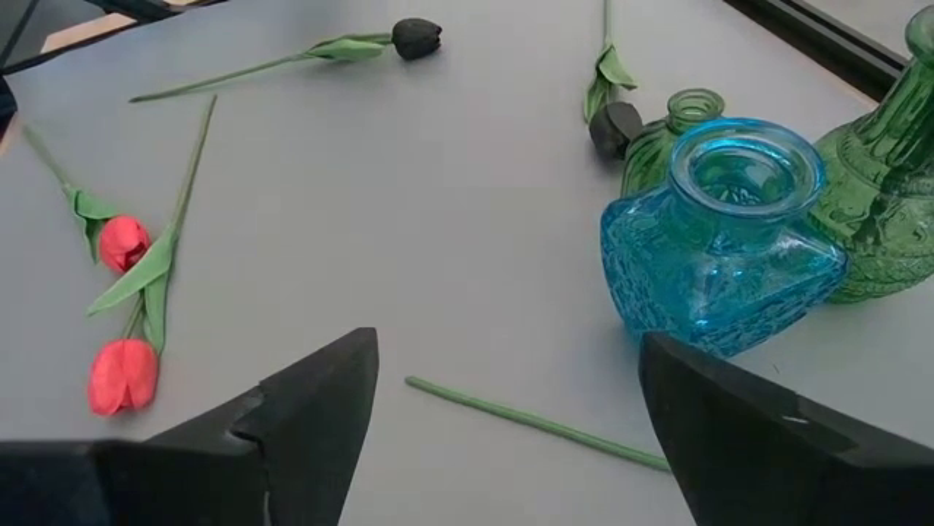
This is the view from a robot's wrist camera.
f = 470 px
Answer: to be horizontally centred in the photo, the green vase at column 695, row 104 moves left.
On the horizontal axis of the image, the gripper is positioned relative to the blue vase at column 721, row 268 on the left.
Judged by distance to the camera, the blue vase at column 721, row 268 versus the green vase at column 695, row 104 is closer.
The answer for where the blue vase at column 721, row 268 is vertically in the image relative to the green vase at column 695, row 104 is down.
